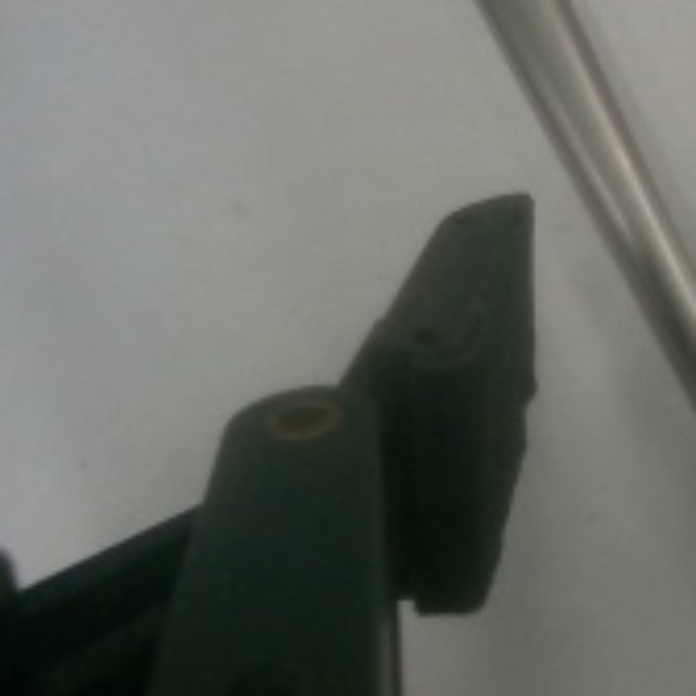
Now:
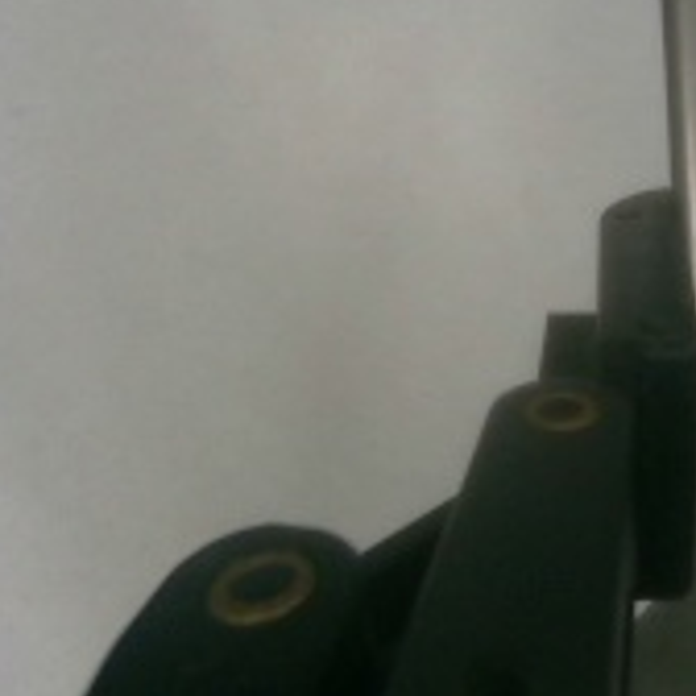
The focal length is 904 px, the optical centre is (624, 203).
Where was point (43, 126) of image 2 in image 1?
[270, 234]
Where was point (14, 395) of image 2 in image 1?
hidden
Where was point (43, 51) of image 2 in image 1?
[272, 126]
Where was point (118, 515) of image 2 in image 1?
out of view
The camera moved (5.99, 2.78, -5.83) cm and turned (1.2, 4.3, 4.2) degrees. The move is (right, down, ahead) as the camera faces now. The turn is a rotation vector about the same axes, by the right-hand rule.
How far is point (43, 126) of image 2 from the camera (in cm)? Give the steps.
Match in image 1: (270, 234)
Lens distortion: small
Without the rotation = (270, 234) rotated by (-1.2, -4.3, -4.2) degrees = (193, 284)
Disparity in y = 284 - 126 = 158 px
Pixels from centre = 284 - 203 = 81 px
Depth = (focal length * move down - pixels from centre * move ahead) / disparity = (904 * 2.78 - 81 * (-5.83)) / 158 = (2513.12 - (-472.23)) / 158 = 2985.35 / 158 = 18.9 cm
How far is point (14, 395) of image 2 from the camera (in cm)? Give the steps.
Match in image 1: hidden, so can't triangulate
Estimated depth ~ 17.6 cm
